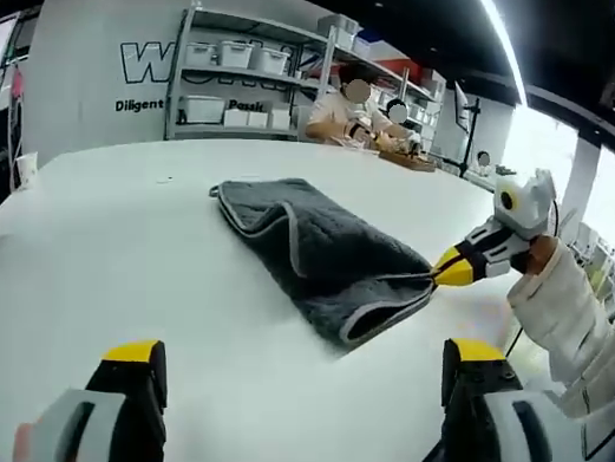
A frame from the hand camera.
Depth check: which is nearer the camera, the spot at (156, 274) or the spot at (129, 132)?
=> the spot at (156, 274)
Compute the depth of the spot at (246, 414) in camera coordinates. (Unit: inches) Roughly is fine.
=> roughly 6 inches
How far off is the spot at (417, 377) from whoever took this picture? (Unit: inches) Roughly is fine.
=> roughly 8 inches
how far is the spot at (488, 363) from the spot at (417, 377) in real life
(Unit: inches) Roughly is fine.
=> roughly 6 inches
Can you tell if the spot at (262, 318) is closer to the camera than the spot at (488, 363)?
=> no
